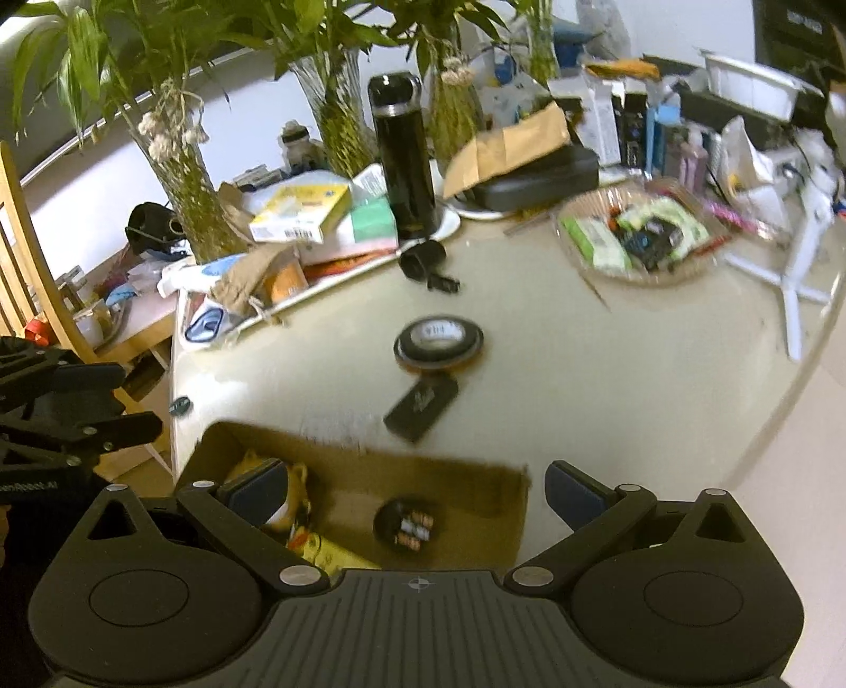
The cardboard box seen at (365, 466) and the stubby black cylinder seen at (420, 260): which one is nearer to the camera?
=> The cardboard box, I think.
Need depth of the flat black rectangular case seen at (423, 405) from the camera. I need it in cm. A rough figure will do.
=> Close to 34 cm.
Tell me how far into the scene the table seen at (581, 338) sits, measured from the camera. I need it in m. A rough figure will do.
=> The depth is 0.38 m.
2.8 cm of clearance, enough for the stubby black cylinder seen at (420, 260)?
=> no
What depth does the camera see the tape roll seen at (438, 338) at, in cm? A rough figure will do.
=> Estimated at 38 cm.
